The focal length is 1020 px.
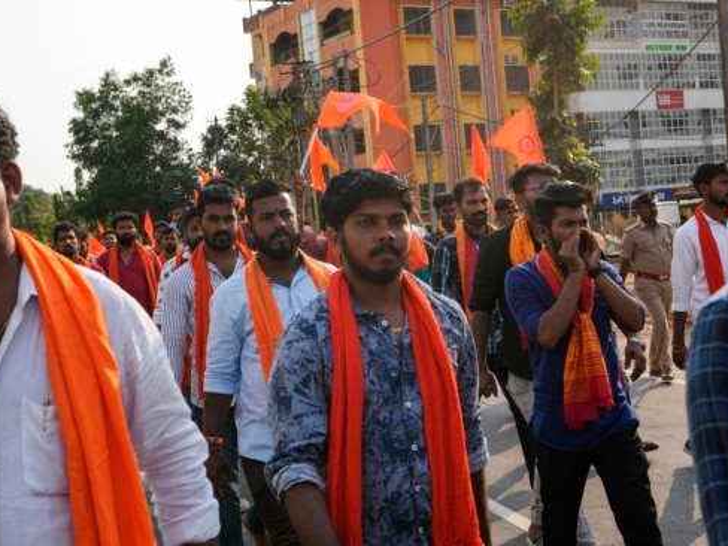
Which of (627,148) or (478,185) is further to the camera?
(627,148)

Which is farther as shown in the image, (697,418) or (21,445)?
(21,445)

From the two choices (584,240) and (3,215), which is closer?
(3,215)

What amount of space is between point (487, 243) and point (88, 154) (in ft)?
159

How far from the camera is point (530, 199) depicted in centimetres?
544

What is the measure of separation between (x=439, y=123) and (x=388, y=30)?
523 cm

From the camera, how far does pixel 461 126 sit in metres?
51.5

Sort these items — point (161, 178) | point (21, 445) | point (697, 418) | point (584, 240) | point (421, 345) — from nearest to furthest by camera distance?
1. point (697, 418)
2. point (21, 445)
3. point (421, 345)
4. point (584, 240)
5. point (161, 178)

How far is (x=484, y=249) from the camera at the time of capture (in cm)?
583

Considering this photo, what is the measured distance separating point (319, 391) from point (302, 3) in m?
51.9

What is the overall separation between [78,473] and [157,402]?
0.99 feet

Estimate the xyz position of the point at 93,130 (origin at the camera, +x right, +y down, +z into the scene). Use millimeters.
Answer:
(-13793, -7258, 51780)

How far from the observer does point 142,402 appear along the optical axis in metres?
2.60

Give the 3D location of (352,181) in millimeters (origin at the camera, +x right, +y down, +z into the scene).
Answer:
(-38, -316, 3496)

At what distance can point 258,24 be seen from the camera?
57.3 meters

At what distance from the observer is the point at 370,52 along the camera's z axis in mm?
49187

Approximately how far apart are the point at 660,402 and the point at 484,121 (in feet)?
143

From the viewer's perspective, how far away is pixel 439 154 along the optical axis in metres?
50.9

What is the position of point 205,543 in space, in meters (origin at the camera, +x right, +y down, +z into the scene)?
(-0.41, 0.70, 2.61)

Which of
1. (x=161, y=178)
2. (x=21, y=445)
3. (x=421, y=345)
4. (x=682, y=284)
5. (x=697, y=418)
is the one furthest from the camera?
(x=161, y=178)

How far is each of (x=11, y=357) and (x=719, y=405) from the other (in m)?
1.68

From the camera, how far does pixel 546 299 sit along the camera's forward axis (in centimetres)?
455

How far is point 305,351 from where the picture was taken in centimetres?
319
